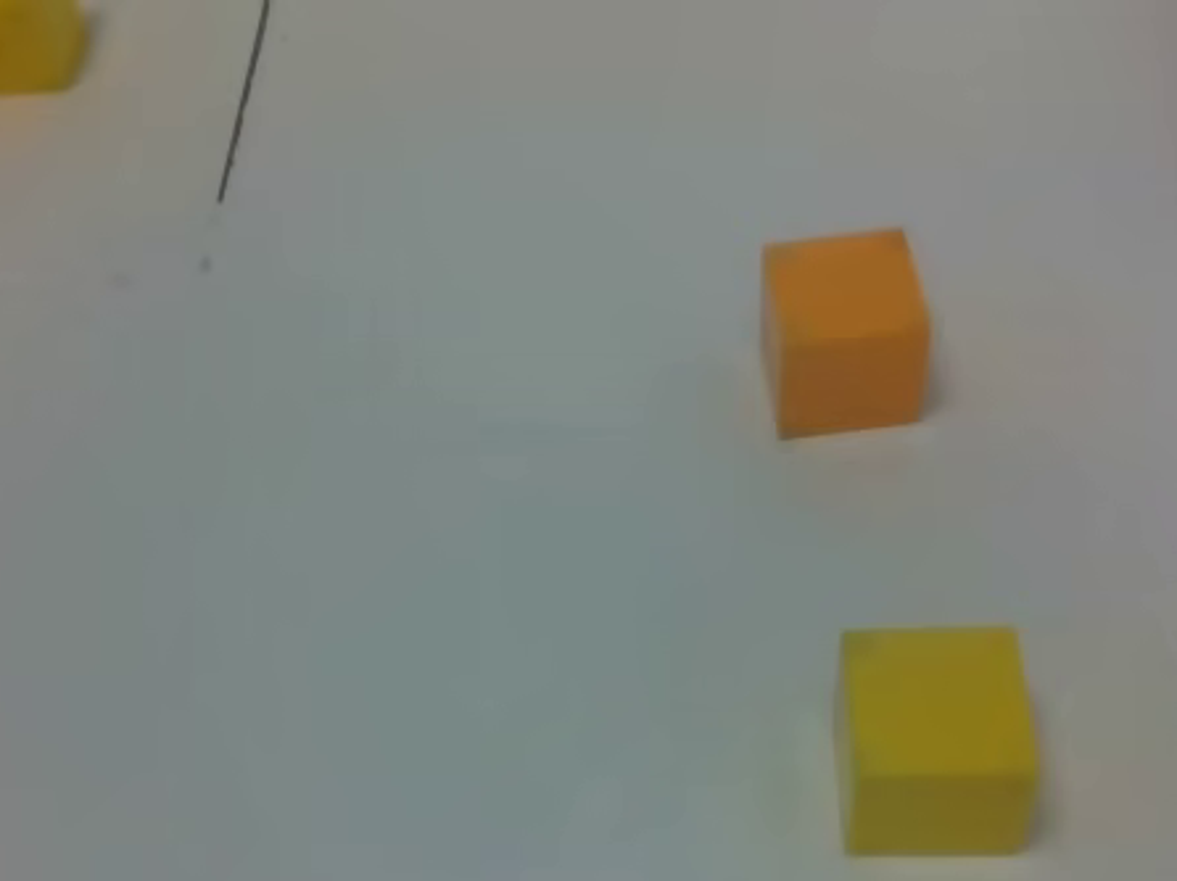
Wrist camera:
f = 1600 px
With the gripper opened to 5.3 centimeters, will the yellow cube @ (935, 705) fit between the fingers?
Yes

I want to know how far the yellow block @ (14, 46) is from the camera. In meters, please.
0.554

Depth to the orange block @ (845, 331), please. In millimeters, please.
419

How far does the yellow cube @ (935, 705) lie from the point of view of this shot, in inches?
13.6

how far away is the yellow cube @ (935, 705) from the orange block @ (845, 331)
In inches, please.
4.7

